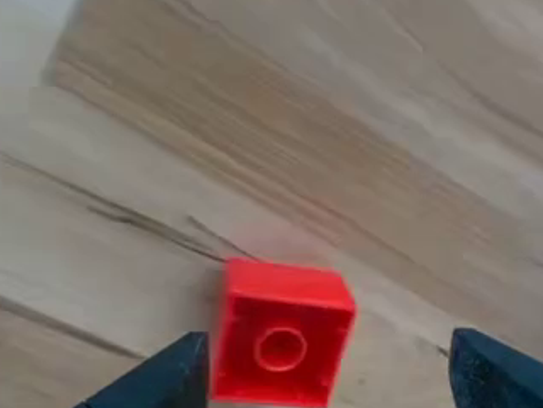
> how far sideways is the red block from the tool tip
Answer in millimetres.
Left by 9 millimetres
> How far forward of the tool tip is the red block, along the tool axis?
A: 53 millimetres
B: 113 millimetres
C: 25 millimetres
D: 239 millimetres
C
